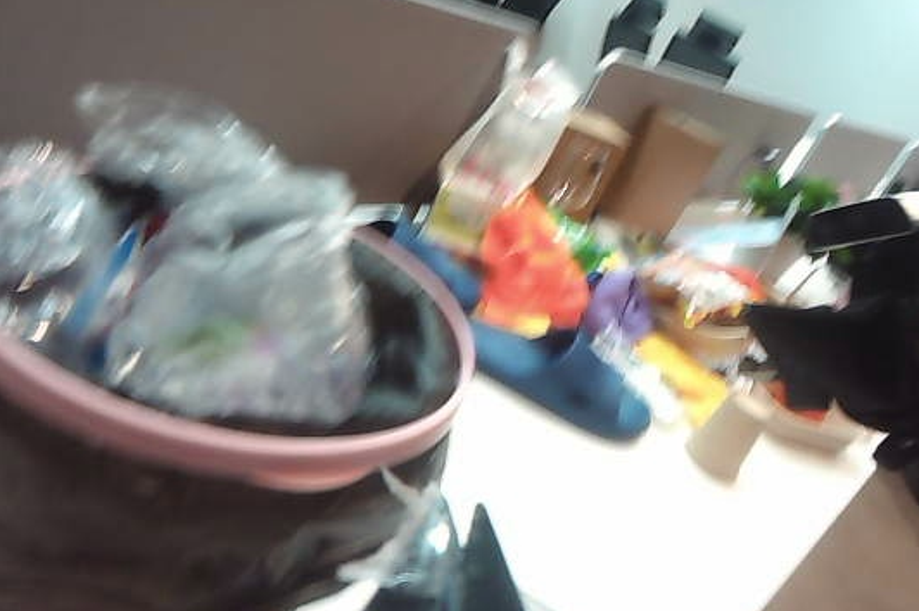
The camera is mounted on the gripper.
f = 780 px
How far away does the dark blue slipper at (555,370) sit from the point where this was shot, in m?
~0.900 meters.

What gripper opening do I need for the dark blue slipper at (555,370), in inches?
~3.7 inches.

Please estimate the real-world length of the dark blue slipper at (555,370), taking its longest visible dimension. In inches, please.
~9.2 inches.

